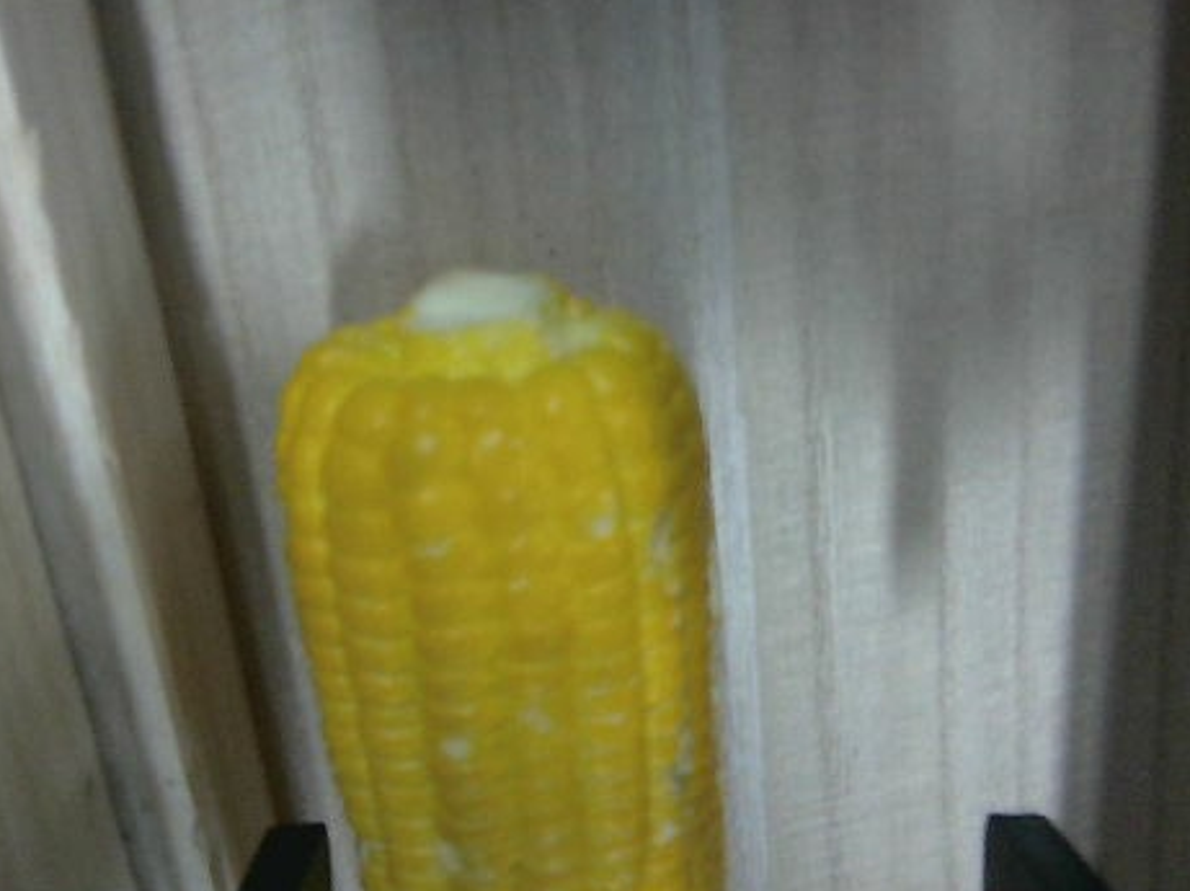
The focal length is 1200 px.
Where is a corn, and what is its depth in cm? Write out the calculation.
Location: (512, 685)
Edge pixels: (311, 670), (713, 651)
Span in the image = √((713 - 311)² + (670 - 651)²) = 402 px
True span ≈ 4.7 cm
Depth = focal length · true span / span in the image = 1200 · 4.7 / 402 = 14.0 cm
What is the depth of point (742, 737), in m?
0.197
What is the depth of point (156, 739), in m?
0.141
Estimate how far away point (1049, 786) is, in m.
0.206
